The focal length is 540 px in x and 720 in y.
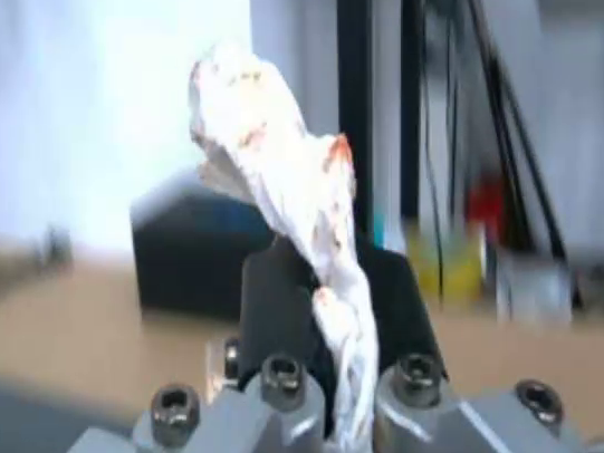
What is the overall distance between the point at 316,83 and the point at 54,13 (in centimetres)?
38.7

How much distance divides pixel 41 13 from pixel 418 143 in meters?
0.840

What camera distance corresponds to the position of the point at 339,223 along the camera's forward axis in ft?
0.387

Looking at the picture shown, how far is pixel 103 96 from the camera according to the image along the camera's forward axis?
736 millimetres

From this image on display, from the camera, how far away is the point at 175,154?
71.9cm

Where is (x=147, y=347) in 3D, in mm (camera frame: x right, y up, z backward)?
(-171, -100, -586)

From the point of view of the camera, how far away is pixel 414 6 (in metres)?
1.206

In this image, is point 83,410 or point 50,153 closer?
point 83,410

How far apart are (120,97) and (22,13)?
17.7cm

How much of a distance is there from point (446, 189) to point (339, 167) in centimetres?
168.3

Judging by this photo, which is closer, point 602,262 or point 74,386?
point 74,386

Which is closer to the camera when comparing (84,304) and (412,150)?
(84,304)

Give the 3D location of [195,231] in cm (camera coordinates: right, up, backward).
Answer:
(-11.7, -0.4, -58.8)

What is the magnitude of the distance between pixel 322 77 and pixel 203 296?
1.257 ft

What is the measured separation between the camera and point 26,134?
0.795 meters

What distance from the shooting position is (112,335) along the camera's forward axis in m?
0.611

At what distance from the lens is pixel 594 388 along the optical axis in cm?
49.8

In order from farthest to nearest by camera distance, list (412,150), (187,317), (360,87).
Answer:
(412,150), (360,87), (187,317)

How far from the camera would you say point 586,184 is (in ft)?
8.498

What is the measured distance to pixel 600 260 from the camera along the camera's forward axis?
2643 millimetres

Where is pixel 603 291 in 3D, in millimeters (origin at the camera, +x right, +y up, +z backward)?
(1253, -206, -2330)

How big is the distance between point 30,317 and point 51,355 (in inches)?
3.73

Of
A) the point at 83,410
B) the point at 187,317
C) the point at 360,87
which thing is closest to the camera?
the point at 83,410
